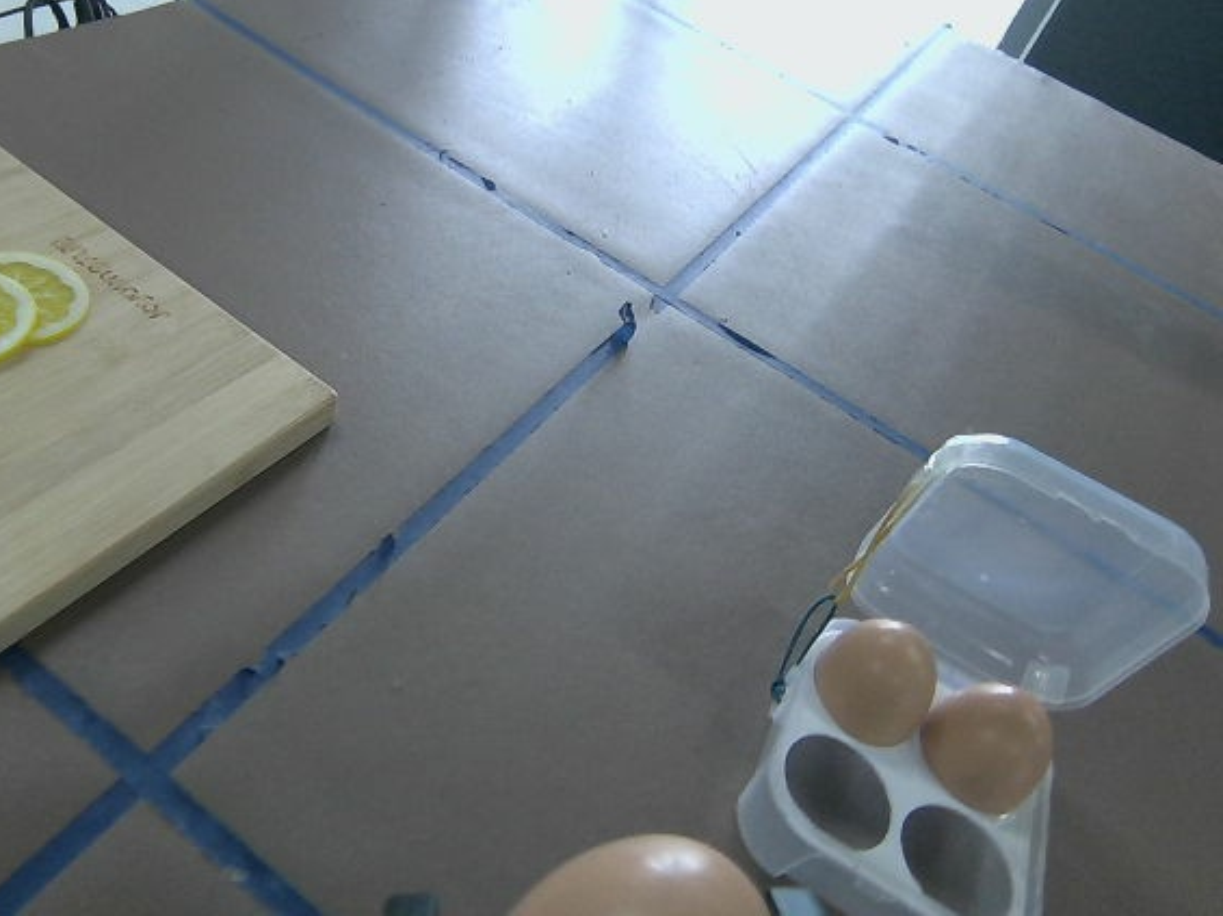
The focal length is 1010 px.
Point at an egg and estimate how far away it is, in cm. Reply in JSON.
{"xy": [873, 676], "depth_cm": 36.7}
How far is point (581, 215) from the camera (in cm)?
65.1
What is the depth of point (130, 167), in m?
0.553
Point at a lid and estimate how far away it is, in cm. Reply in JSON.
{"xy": [1046, 585], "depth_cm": 39.2}
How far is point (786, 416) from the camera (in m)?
0.558
